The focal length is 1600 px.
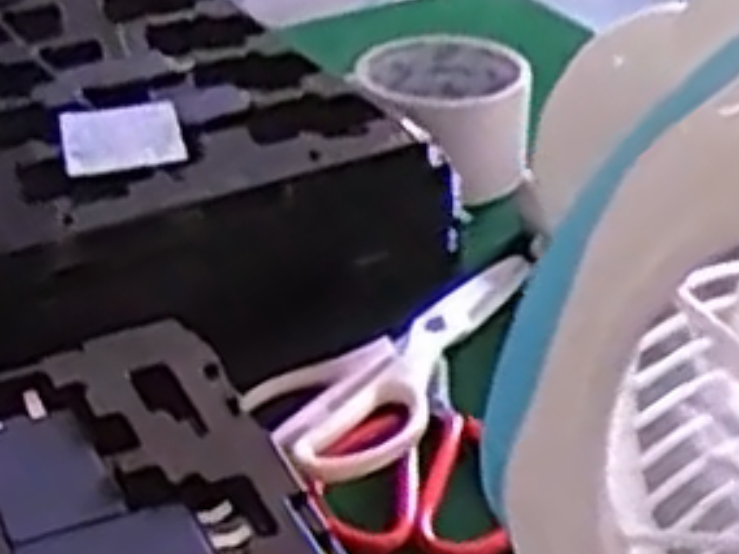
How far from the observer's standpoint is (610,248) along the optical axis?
37.8 cm

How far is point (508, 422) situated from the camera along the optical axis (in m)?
0.421

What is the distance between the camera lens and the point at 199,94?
74.4 cm

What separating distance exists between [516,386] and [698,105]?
0.299ft

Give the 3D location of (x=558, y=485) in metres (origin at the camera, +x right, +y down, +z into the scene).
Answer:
(0.048, 0.053, 0.408)

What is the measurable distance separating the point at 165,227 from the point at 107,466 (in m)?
0.135

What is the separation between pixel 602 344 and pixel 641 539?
0.197 ft

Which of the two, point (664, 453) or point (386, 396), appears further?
point (386, 396)

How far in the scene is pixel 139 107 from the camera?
70.3cm

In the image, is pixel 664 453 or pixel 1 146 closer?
pixel 664 453

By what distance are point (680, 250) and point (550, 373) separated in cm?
5.1

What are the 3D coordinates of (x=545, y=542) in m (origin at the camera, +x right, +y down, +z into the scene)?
(0.045, 0.069, 0.415)

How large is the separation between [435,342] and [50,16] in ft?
0.947

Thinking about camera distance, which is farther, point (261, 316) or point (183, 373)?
point (261, 316)

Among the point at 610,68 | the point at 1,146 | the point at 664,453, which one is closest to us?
the point at 610,68

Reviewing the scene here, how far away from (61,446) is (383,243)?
21.0 cm

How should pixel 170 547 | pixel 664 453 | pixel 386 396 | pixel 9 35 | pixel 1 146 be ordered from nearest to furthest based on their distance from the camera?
pixel 664 453
pixel 170 547
pixel 386 396
pixel 1 146
pixel 9 35

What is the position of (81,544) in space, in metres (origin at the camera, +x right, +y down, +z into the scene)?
(-0.091, 0.085, 0.498)

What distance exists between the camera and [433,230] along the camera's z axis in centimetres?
70.8

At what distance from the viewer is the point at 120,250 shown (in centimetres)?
63.1

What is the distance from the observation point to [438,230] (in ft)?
2.327

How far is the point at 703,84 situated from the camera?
1.185ft

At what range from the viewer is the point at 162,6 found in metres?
0.843
